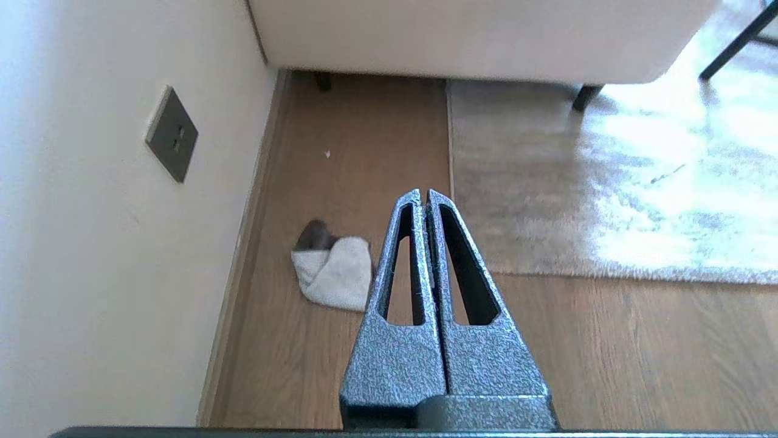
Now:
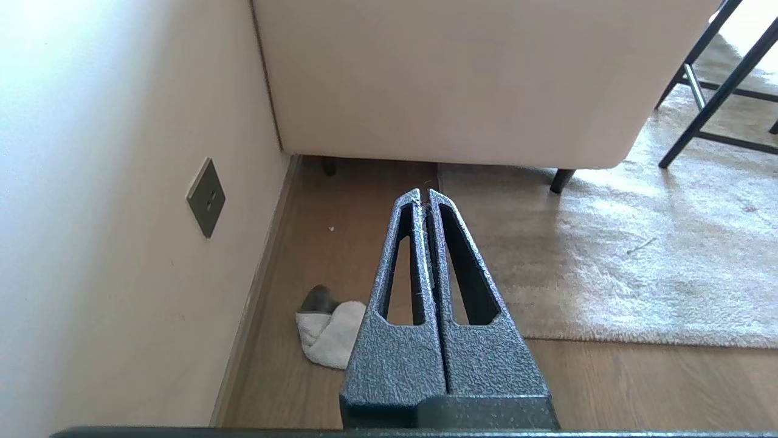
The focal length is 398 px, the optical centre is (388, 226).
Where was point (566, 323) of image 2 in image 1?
[579, 259]
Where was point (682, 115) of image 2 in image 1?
[736, 12]
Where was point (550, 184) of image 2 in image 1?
[573, 100]
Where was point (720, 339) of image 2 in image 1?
[739, 276]
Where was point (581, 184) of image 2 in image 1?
[608, 101]
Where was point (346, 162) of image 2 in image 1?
[342, 74]
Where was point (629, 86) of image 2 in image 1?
out of view
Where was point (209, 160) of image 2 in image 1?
[170, 90]
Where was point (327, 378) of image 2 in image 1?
[327, 317]
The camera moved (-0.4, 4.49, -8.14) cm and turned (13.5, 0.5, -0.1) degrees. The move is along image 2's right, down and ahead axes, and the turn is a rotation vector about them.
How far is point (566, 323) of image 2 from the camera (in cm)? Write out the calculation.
In image 1: (579, 259)
Lens distortion: small
Without the rotation = (579, 259) rotated by (-13.5, -0.5, 0.1) degrees = (584, 357)
Shift in y = 357 - 323 = 34 px
Pixels from centre = 357 - 226 = 131 px
Depth = (focal length * move down - pixels from centre * move ahead) / shift = (398 * 4.49 - 131 * (-8.14)) / 34 = (1787.02 - (-1066.34)) / 34 = 2853.36 / 34 = 83.9 cm
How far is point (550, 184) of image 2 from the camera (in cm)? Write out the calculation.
In image 1: (573, 100)
Lens distortion: small
Without the rotation = (573, 100) rotated by (-13.5, -0.5, 0.1) degrees = (561, 198)
Shift in y = 198 - 184 = 14 px
Pixels from centre = 198 - 226 = -28 px
Depth = (focal length * move down - pixels from centre * move ahead) / shift = (398 * 4.49 - (-28) * (-8.14)) / 14 = (1787.02 - 227.92) / 14 = 1559.1 / 14 = 111.4 cm
